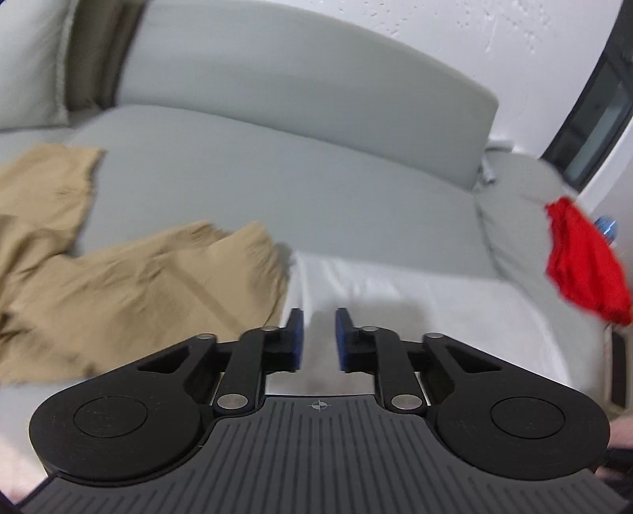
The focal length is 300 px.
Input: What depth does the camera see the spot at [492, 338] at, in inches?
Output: 11.8 in.
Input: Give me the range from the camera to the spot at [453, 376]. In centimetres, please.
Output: 6.8 cm.
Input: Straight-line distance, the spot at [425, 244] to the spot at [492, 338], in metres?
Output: 0.170 m.
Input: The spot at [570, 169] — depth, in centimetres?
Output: 92.1 cm.
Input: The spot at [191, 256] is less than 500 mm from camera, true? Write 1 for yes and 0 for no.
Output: 1
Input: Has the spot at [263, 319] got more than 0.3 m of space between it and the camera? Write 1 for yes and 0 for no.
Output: 0
